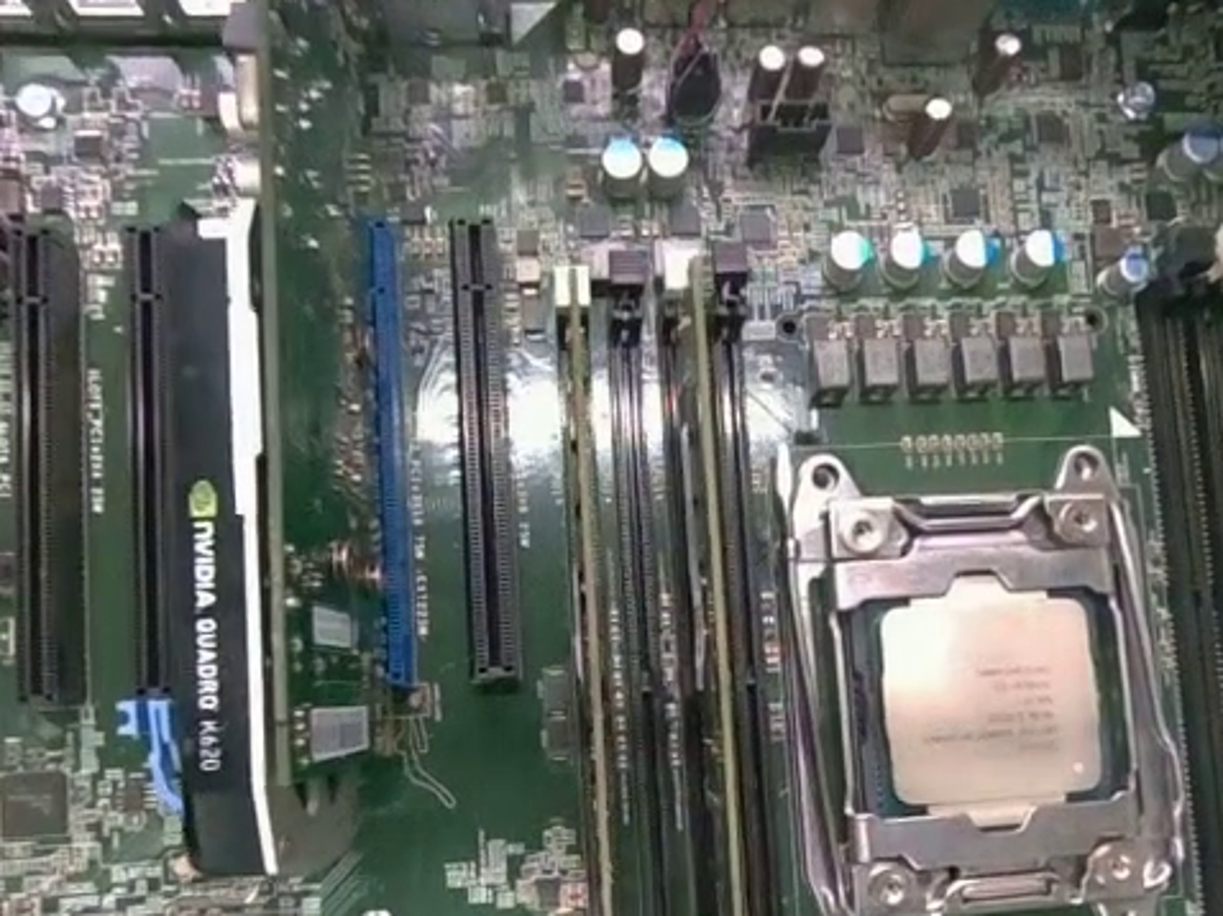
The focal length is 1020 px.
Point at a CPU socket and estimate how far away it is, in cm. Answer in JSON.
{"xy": [981, 735], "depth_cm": 19.8}
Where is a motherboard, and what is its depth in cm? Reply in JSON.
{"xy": [553, 495], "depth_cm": 20.1}
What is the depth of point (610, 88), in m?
0.21
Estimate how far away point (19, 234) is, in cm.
19.0
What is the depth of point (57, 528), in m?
0.19
